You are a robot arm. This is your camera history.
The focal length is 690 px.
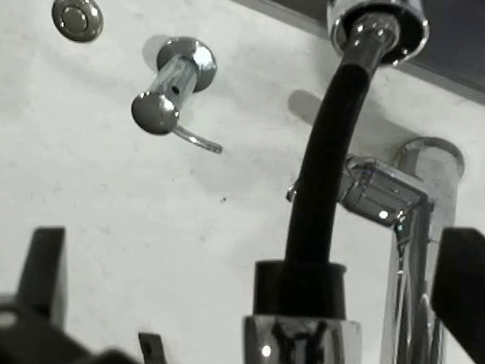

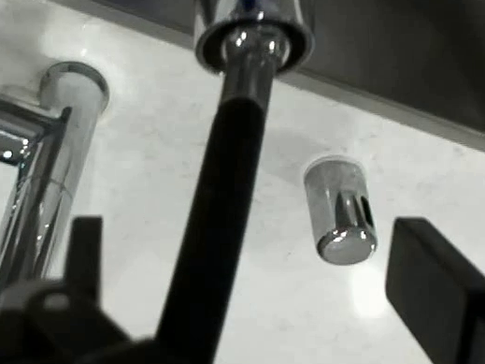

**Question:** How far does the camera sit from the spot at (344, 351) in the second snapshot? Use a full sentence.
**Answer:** The camera is 69.7 centimeters from the spot at (344, 351) in the second snapshot.

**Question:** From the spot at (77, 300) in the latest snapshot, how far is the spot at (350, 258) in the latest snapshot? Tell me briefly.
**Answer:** About 40.1 centimeters.

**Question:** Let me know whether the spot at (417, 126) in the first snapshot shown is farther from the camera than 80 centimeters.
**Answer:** no

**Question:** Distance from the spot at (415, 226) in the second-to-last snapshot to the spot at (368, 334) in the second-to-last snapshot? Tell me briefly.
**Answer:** Best guess: 23.9 centimeters.

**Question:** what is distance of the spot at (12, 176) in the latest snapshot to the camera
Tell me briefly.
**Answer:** Roughly 54.5 centimeters from the viewpoint.

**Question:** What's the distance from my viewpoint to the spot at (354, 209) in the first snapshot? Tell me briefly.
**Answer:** Its depth is about 51.2 centimeters.

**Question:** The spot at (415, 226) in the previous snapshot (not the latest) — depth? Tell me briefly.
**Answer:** Approximately 49.8 centimeters.

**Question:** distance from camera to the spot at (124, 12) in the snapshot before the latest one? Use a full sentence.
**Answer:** The camera is 55.8 centimeters from the spot at (124, 12) in the snapshot before the latest one.

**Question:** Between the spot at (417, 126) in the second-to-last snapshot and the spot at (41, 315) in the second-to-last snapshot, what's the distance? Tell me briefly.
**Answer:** 47.3 centimeters

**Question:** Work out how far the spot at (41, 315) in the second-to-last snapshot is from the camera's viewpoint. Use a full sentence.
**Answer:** The spot at (41, 315) in the second-to-last snapshot sits about 12.0 centimeters away.

